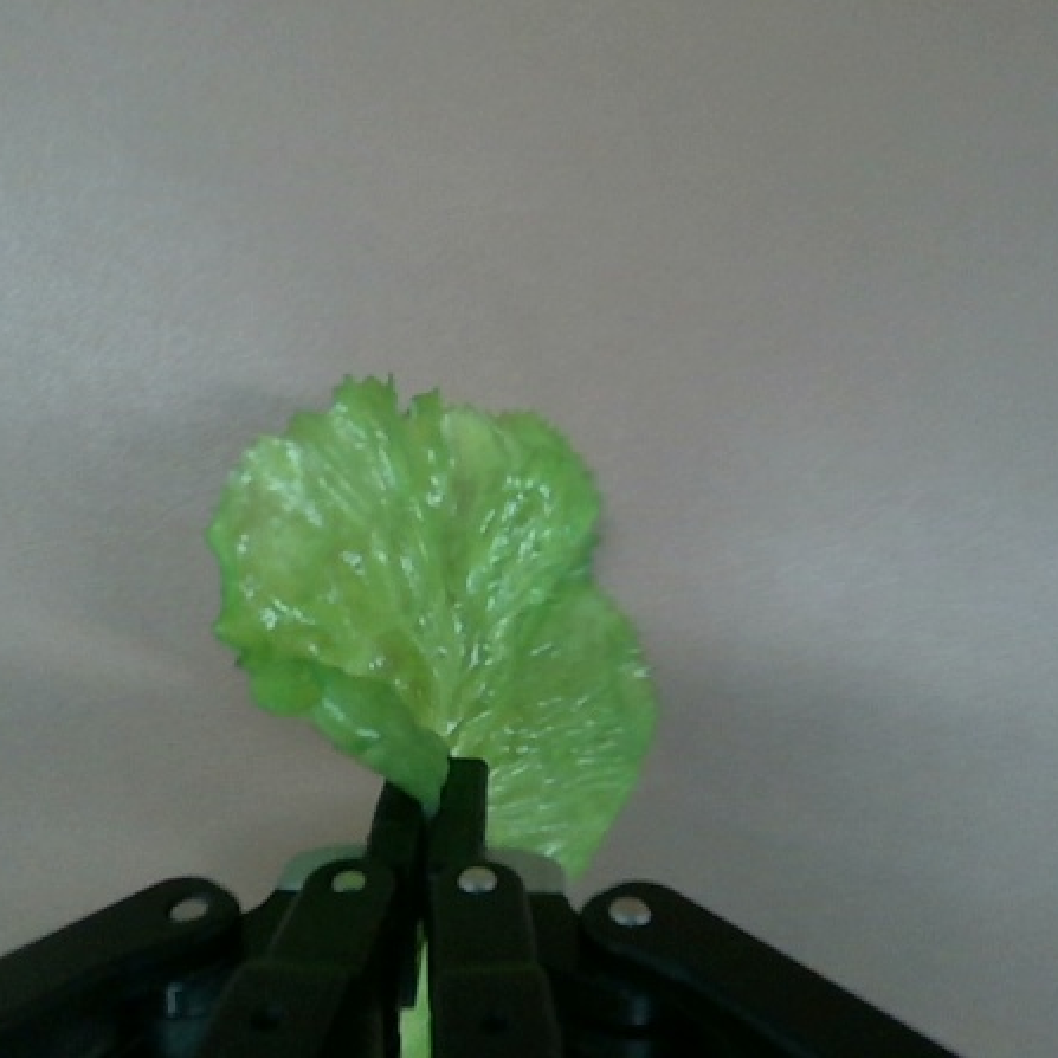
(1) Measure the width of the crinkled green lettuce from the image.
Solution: 6.6 cm.
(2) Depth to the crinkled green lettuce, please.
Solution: 15.2 cm.
